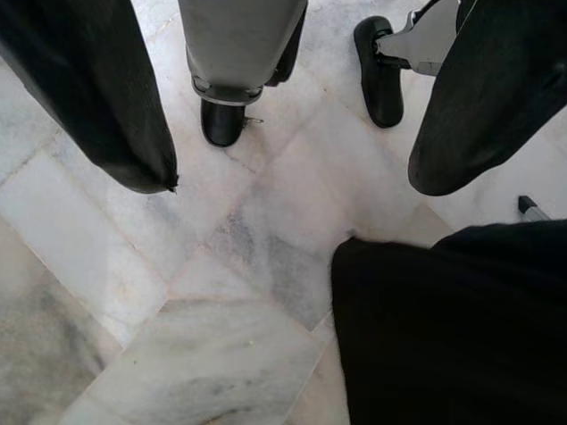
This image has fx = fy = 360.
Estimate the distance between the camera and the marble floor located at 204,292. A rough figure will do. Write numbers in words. Sixty centimetres
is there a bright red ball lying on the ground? no, there's no red ball
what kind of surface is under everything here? it's a floor of pale, polished-looking stone tiles.
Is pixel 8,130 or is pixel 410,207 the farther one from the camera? Pixel 410,207
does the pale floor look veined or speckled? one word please veined
